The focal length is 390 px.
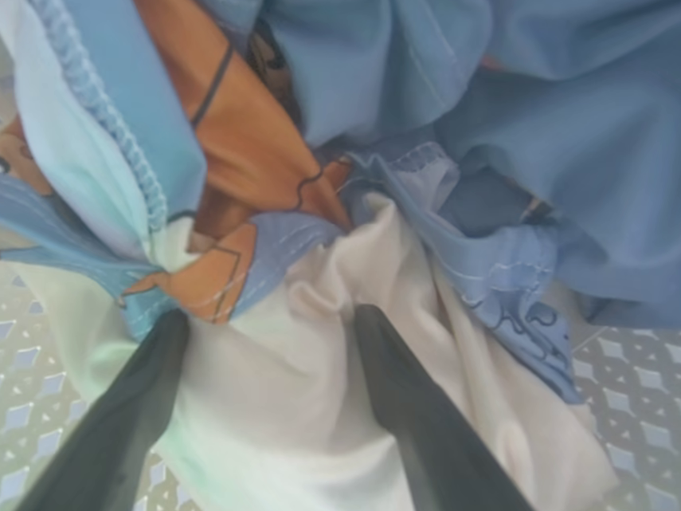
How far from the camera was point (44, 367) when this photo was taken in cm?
9.8

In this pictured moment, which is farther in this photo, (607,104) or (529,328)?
(529,328)

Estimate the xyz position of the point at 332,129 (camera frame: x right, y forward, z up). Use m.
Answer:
(-0.002, 0.083, 0.026)

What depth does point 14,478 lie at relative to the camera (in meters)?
0.085

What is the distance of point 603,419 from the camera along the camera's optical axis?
0.130 meters

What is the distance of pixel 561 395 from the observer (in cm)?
10.3

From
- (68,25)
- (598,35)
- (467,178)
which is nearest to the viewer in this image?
(68,25)

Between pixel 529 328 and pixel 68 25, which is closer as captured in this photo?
pixel 68 25

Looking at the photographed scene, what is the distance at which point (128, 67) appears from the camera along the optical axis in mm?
57

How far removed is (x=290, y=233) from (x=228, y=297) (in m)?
0.017

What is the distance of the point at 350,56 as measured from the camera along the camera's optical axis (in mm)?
75

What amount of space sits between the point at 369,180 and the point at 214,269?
42 millimetres

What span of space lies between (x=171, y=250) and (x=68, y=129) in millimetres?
26

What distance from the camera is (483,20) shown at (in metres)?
0.075

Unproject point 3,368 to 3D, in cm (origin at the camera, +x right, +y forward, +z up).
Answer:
(-8.7, 9.0, -3.0)

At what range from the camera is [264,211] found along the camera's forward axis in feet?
0.255

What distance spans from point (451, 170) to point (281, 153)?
0.039 meters

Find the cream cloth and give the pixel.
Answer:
(276, 391)
